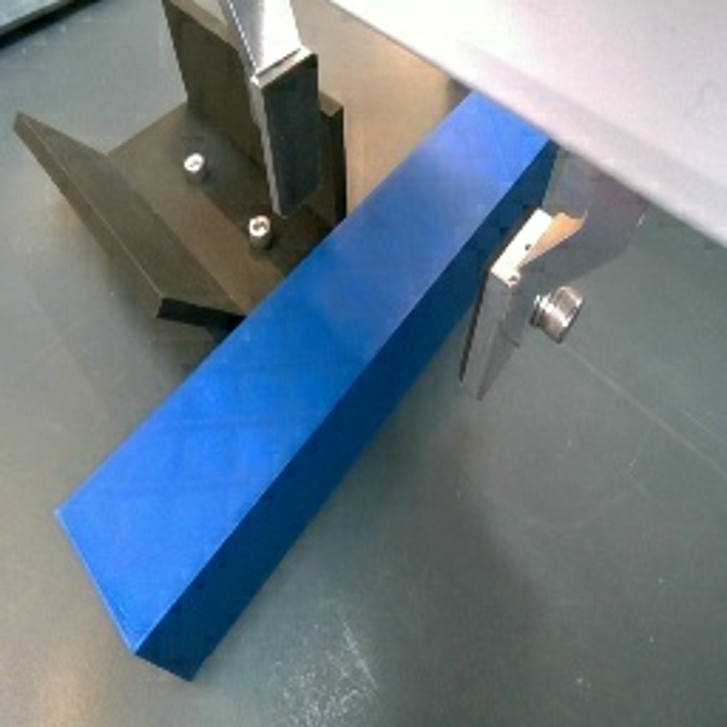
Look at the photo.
the spot at pixel [120, 262] range from camera ... 152 millimeters
foreground pick, the spot at pixel [626, 427] vs the spot at pixel [55, 86] ... the spot at pixel [626, 427]
the spot at pixel [46, 543] depth value ... 145 millimeters
nearer of the spot at pixel [32, 305] and the spot at pixel [589, 614] ... the spot at pixel [589, 614]
viewer distance to the spot at pixel [651, 646] ... 126 millimeters
direct distance the spot at pixel [32, 305]–the spot at pixel [589, 614] ... 231 millimeters
